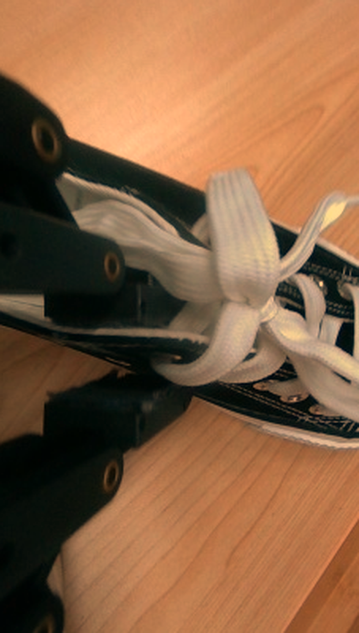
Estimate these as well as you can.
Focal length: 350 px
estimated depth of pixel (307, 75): 0.187 m
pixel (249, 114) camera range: 0.176 m
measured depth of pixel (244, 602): 0.166 m
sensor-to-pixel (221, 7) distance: 0.173 m
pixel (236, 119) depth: 0.173 m
